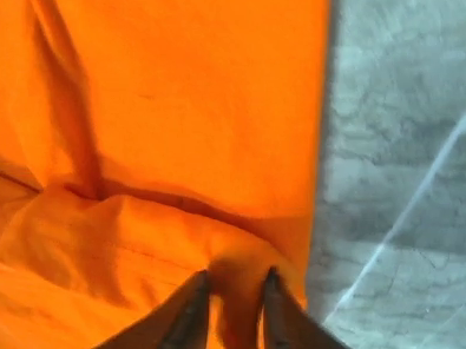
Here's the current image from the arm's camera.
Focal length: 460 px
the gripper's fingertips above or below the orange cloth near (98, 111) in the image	below
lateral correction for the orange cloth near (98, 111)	left 47 mm
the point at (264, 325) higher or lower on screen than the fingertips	lower
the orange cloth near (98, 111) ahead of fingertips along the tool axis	49 mm
